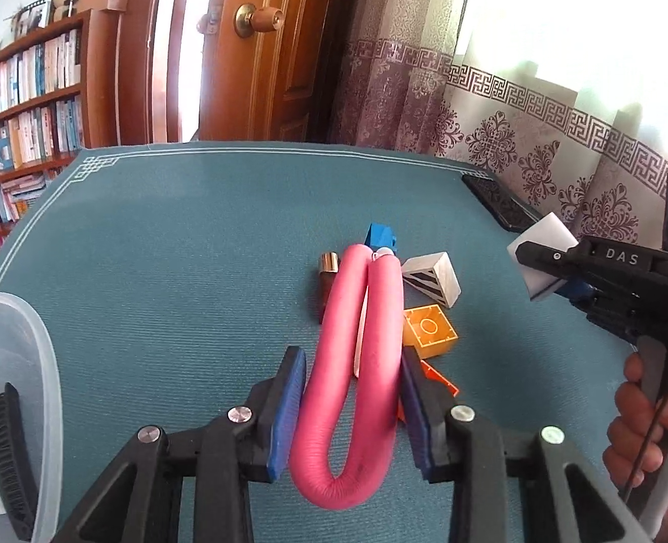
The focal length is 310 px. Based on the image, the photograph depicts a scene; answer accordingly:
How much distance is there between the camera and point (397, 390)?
9.7cm

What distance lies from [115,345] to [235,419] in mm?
156

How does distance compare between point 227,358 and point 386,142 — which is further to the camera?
point 386,142

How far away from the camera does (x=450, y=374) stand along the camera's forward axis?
199mm

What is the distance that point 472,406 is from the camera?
0.180m

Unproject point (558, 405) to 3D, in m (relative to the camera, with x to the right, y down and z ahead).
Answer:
(0.176, 0.106, 0.181)

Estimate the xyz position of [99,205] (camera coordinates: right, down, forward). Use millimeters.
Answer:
(-274, -77, 280)

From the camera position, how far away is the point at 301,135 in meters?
0.888

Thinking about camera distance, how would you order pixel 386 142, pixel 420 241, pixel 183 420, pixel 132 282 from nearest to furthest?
pixel 183 420 < pixel 132 282 < pixel 420 241 < pixel 386 142

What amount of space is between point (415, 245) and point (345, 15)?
85.7 centimetres

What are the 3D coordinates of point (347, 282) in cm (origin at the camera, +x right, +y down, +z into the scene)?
(0.6, 0.5, 12.7)

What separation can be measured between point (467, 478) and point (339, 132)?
0.848 m

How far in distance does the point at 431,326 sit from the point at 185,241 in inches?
8.60

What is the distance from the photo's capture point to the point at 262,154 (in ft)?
1.379

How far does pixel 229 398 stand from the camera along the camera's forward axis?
16.3cm

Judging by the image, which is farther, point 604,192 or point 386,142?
point 386,142

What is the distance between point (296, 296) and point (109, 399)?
15.3cm

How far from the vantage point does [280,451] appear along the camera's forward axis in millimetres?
69

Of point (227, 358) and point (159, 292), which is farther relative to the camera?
point (159, 292)

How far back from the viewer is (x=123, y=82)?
80.2cm

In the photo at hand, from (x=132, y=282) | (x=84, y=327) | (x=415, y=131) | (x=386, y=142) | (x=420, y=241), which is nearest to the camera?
(x=84, y=327)

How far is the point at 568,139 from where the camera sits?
1.100 feet

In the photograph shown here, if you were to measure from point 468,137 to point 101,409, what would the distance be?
0.653m
